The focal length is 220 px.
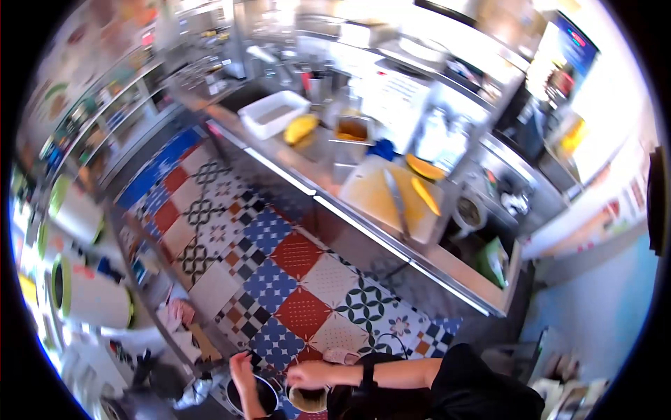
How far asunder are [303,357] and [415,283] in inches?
37.37

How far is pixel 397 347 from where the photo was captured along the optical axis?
121.8 centimetres

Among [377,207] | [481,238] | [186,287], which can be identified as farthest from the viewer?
[186,287]

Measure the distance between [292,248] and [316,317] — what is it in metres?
0.540

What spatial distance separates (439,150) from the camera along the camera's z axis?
895 millimetres

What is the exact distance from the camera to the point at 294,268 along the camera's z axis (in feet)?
4.848

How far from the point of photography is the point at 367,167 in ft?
2.986

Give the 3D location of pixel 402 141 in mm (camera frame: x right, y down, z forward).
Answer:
(287, -271, 901)

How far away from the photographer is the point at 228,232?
158.3 cm

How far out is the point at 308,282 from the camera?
56.68 inches

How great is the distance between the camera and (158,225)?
1.585 meters

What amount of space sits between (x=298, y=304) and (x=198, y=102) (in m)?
1.970

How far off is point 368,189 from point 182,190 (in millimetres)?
1962

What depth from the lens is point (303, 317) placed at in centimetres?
131.9

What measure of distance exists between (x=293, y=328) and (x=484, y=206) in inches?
54.75

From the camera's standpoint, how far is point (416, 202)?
0.807m

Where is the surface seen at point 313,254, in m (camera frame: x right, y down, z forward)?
(-0.183, 0.389, 1.545)

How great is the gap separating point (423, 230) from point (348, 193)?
1.088 ft

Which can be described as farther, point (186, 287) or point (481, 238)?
point (186, 287)

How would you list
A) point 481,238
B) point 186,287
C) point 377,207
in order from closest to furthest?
point 377,207, point 481,238, point 186,287

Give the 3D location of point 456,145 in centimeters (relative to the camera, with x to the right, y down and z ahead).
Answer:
(50.7, -24.2, 80.2)
